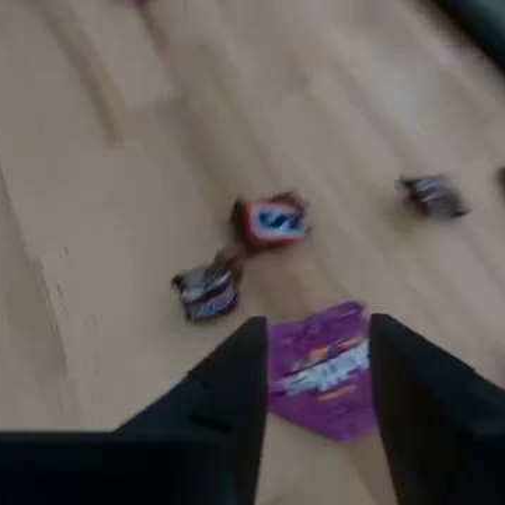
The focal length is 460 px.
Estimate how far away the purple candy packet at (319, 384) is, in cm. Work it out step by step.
Actual size ≈ 6.6 cm
Edge pixels: (314, 314), (324, 435)
Size in pixels = √((324 − 314)² + (435 − 314)²) = 121 px
Distance from the camera = focal length × actual size / size in pixels = 460 × 6.6 / 121 = 25.1 cm
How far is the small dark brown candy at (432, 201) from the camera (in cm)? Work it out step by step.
Actual size ≈ 2.7 cm
Edge pixels: (432, 176), (432, 216)
Size in pixels = 216 − 176 = 40 px
Distance from the camera = focal length × actual size / size in pixels = 460 × 2.7 / 40 = 31.1 cm
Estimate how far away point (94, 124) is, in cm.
32.2
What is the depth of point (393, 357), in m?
0.08
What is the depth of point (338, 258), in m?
0.29
